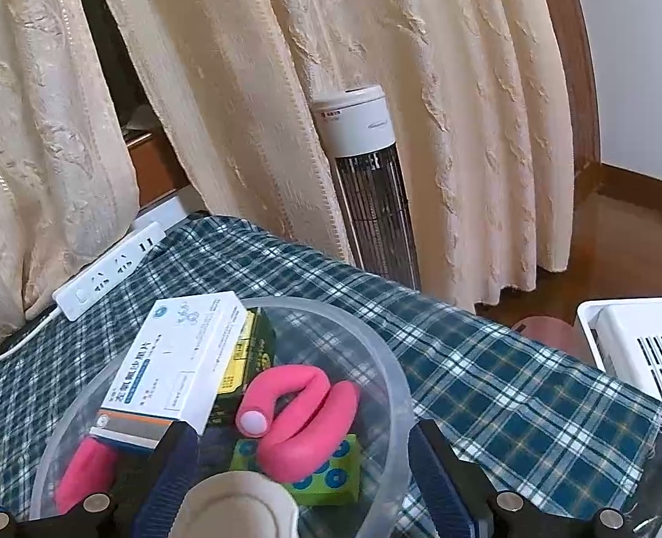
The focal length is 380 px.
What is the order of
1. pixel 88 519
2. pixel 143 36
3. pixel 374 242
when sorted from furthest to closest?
pixel 374 242 > pixel 143 36 > pixel 88 519

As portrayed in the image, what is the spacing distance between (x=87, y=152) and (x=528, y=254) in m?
1.215

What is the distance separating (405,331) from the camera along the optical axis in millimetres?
226

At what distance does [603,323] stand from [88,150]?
2.077ft

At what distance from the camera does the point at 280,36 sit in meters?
0.432

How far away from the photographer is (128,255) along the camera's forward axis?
1.525 feet

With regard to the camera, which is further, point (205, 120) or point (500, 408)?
point (205, 120)

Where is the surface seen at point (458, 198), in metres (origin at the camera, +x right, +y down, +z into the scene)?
(0.291, -0.166, 0.821)

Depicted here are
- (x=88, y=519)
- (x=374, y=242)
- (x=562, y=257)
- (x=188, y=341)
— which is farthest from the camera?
(x=562, y=257)

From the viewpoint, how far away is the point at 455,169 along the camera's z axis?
0.794 metres

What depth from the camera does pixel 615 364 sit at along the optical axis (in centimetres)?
30.5

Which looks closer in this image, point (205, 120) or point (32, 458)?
point (32, 458)

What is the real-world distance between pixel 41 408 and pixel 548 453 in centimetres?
40.1

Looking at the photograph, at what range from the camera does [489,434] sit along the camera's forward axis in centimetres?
15.0

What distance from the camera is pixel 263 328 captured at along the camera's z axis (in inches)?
9.01

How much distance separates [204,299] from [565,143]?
1.270 m

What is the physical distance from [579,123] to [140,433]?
220.7cm

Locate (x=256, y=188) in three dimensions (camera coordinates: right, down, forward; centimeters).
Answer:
(-11.8, -13.2, 59.2)

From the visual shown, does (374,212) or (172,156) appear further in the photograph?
(374,212)

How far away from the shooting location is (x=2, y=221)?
0.373m

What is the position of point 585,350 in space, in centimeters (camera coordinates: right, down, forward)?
(27.6, 7.5, 33.1)

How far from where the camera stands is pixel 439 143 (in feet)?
2.418

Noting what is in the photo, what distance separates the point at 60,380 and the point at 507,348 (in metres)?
0.391
